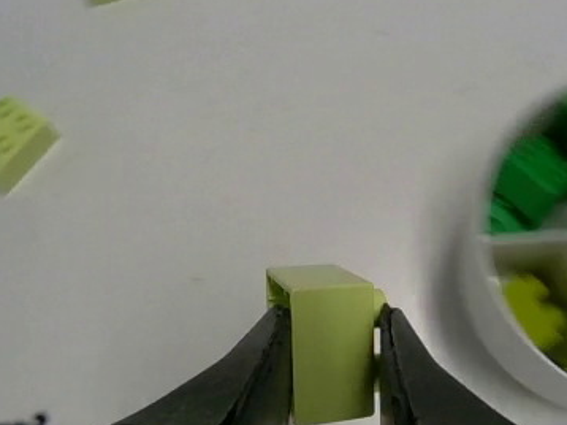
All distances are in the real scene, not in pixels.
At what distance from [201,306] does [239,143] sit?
10.0cm

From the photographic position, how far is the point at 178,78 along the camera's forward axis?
0.401 metres

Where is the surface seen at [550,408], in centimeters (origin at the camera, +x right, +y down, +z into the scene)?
(14.0, 10.3, 30.6)

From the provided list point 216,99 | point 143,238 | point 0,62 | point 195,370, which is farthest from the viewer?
point 0,62

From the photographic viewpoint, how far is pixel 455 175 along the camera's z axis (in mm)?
357

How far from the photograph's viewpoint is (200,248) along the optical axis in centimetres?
36.1

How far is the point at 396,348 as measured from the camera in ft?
0.369

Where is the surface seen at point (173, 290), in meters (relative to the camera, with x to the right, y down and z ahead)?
(-0.060, 0.044, 0.354)

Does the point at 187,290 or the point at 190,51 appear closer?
the point at 187,290

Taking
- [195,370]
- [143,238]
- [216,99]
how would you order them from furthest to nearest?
[216,99]
[143,238]
[195,370]

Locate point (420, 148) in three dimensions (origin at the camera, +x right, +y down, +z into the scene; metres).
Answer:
(0.082, -0.038, 0.366)

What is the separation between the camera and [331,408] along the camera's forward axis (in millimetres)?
143

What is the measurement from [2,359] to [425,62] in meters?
0.298

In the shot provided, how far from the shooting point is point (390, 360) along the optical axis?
0.111 metres

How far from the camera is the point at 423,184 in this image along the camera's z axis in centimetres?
35.7

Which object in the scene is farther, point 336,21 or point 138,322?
point 336,21

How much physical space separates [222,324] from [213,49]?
0.174 meters

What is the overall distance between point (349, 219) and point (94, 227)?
0.147 meters

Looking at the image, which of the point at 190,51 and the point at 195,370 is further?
the point at 190,51

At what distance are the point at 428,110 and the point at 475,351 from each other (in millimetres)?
147

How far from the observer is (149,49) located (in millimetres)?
411

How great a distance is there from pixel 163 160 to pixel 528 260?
0.723 ft

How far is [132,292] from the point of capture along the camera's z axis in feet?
1.169
